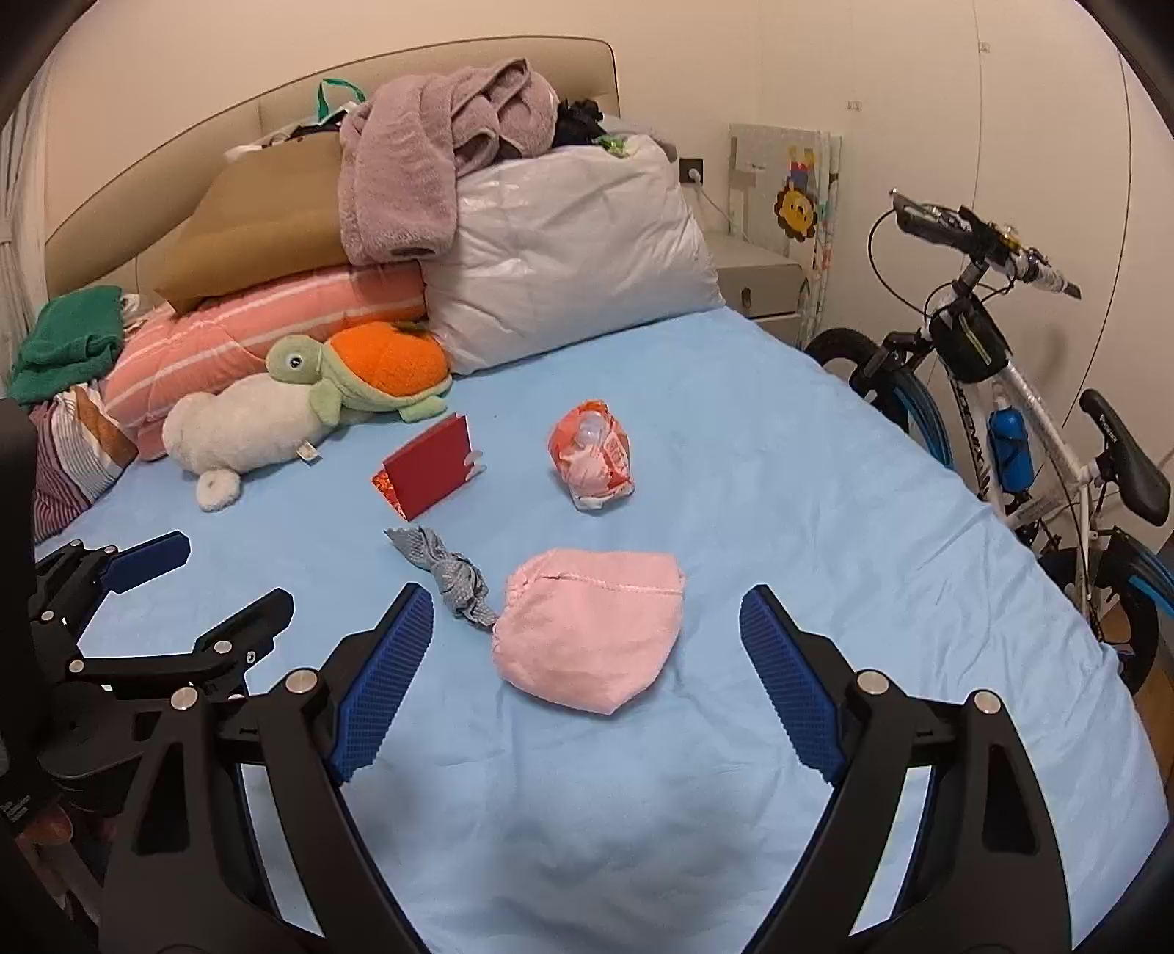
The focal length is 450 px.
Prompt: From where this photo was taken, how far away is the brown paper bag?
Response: About 44.6 cm

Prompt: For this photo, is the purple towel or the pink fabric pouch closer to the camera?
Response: The pink fabric pouch

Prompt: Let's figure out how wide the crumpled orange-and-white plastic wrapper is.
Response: About 7.1 cm

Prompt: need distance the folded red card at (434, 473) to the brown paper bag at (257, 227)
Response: About 48.2 cm

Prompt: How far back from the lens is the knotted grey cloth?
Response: About 33.4 cm

